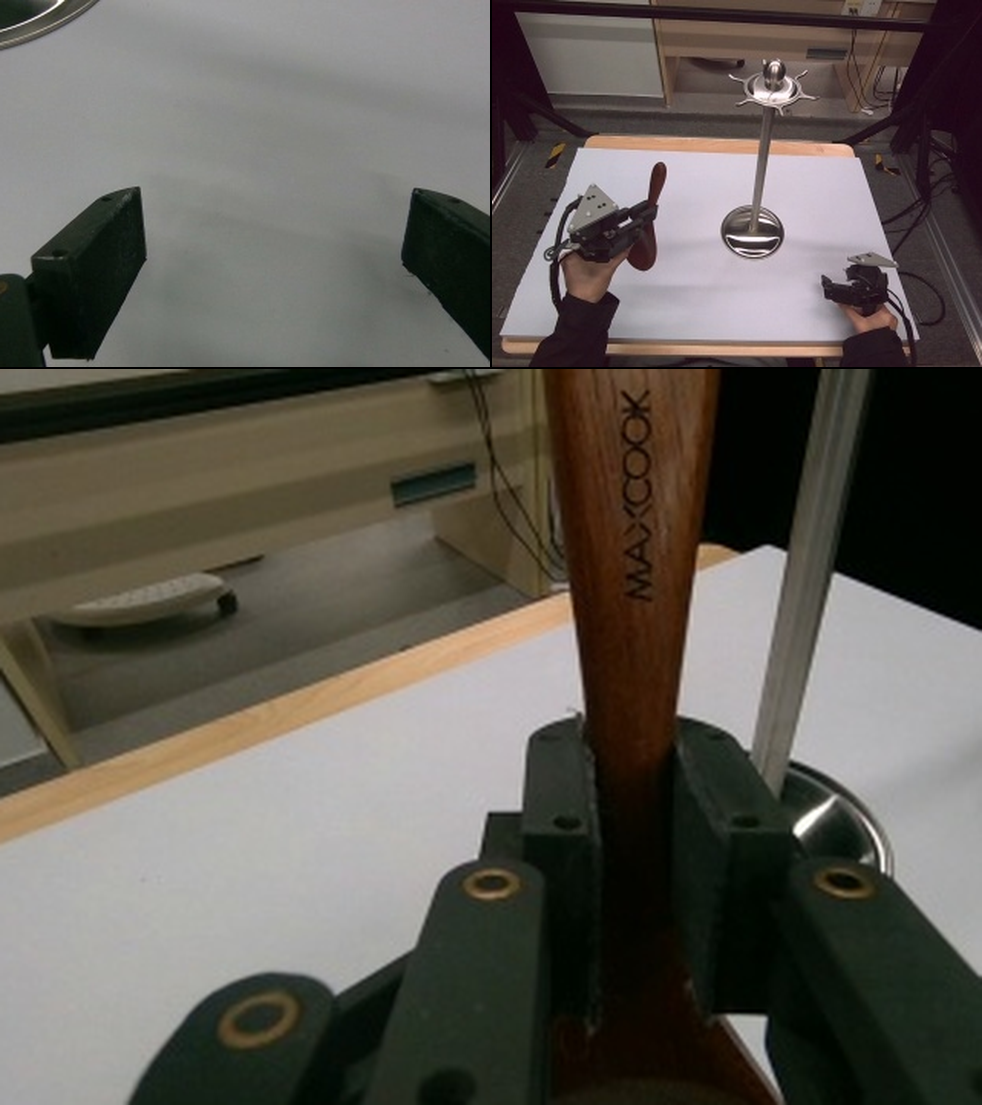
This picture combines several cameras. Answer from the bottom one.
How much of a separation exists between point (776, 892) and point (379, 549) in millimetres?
2151

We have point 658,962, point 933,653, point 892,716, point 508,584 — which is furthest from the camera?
point 508,584

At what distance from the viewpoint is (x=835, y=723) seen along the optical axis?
43.9 centimetres

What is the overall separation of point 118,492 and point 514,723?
42.95 inches

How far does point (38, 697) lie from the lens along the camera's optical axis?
51.59 inches

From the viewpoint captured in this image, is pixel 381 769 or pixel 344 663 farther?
pixel 344 663

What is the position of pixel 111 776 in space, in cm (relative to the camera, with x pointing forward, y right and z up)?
(48.1, -25.3, -2.6)

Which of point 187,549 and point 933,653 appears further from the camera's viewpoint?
point 187,549

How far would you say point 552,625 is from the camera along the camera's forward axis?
0.59 m

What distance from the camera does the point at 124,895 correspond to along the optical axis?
1.242 ft

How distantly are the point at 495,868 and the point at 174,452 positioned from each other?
4.568 ft

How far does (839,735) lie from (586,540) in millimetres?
405

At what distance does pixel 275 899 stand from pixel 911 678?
447 mm

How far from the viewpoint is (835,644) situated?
513 mm

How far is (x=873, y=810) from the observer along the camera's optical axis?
376 millimetres

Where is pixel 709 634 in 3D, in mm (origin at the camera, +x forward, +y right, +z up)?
(537, 176, 83)

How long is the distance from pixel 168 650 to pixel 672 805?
6.044 ft

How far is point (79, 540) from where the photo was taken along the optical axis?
4.086ft

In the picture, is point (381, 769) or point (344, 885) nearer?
point (344, 885)

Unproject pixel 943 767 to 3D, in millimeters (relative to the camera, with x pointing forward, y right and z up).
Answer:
(397, 280, -19)

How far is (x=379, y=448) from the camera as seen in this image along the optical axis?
4.637ft

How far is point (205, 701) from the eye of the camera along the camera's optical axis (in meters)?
1.56

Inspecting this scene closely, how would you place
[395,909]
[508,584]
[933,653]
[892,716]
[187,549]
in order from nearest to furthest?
[395,909]
[892,716]
[933,653]
[187,549]
[508,584]
